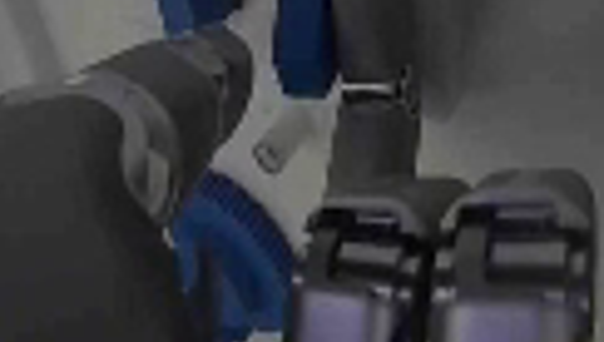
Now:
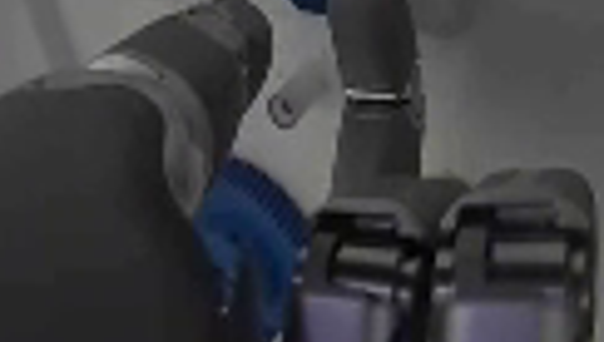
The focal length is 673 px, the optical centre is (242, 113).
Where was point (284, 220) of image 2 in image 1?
[265, 239]
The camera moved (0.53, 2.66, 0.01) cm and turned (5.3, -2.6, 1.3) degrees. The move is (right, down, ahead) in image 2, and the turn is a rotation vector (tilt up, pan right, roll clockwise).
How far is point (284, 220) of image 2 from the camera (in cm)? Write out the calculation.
Same point in image 1: (265, 239)
Lens distortion: too large to triangulate
Estimated depth ≈ 21.6 cm
